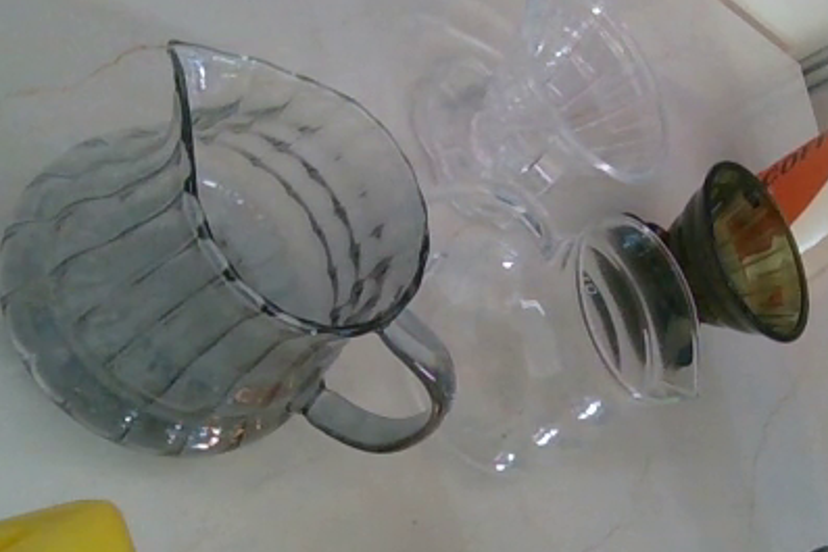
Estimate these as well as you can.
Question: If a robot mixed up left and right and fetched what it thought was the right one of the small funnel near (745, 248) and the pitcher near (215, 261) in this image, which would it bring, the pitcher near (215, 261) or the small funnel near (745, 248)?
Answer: the pitcher

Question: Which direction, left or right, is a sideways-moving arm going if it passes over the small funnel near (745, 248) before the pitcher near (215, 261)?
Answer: left

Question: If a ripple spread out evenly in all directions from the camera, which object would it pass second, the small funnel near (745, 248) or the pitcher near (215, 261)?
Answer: the small funnel

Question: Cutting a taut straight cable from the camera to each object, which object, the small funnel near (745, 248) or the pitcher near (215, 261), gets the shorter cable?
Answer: the pitcher

